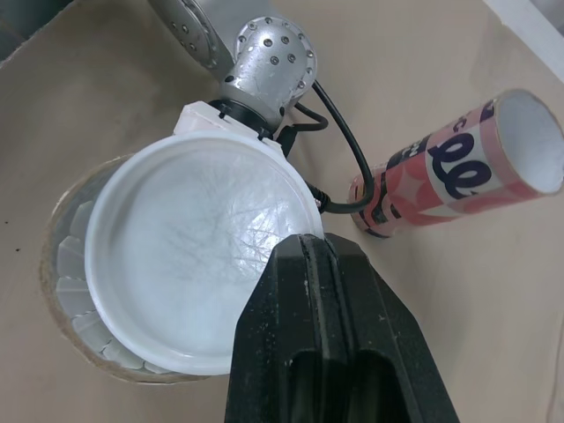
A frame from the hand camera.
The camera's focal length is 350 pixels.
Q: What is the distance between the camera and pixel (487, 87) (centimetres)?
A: ~43.1 cm.
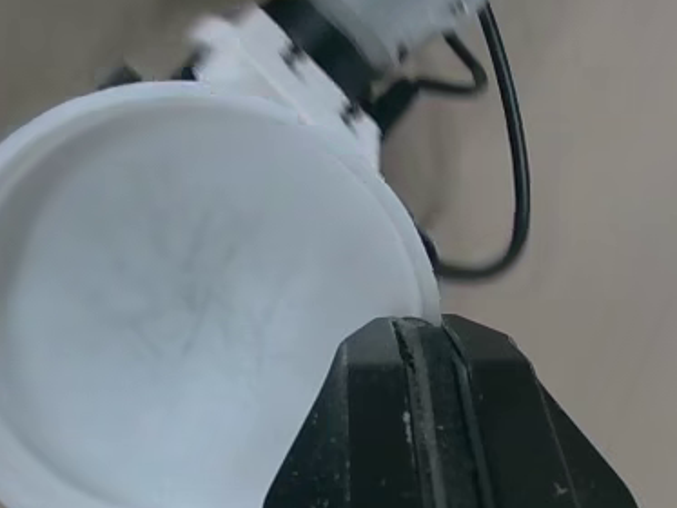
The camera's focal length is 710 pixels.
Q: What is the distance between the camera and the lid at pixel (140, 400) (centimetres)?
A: ~10.7 cm.
